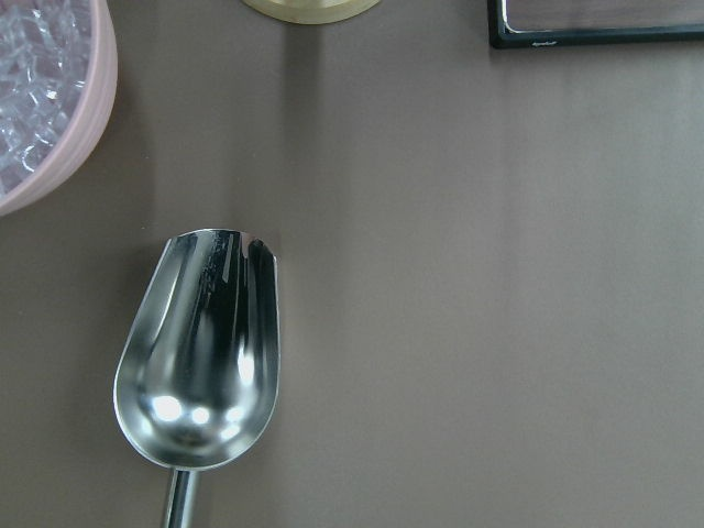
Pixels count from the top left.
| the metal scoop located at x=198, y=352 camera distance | 32.0 cm. |
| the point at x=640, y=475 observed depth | 36.1 cm. |
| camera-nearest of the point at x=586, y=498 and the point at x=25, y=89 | The point at x=25, y=89. |
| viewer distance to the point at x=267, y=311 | 33.4 cm. |
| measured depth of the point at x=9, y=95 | 28.6 cm. |
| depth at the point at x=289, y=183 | 34.6 cm. |
